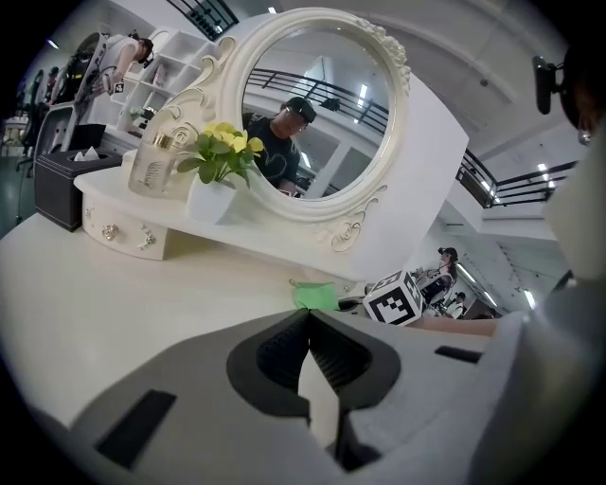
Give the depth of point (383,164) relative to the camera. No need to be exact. 42 centimetres
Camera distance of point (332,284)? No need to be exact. 30 centimetres
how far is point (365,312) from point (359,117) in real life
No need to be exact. 380 centimetres
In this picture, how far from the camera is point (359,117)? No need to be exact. 249 centimetres
